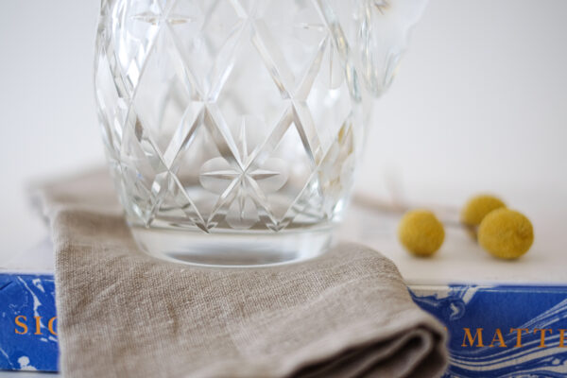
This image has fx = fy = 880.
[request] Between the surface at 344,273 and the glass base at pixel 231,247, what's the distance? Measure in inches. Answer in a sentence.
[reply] As the crow flies, the surface at 344,273 to the glass base at pixel 231,247 is 1.8 inches.
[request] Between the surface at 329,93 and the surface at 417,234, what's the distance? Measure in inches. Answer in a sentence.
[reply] As the crow flies, the surface at 329,93 to the surface at 417,234 is 3.1 inches.
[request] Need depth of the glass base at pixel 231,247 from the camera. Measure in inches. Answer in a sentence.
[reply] The glass base at pixel 231,247 has a depth from the camera of 13.8 inches.
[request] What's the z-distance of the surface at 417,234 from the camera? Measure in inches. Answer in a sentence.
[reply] Looking through the camera, the surface at 417,234 is about 15.1 inches away.
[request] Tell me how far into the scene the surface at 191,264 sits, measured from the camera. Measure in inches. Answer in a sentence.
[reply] The surface at 191,264 is at a depth of 14.0 inches.
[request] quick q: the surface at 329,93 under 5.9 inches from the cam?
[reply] Nope.
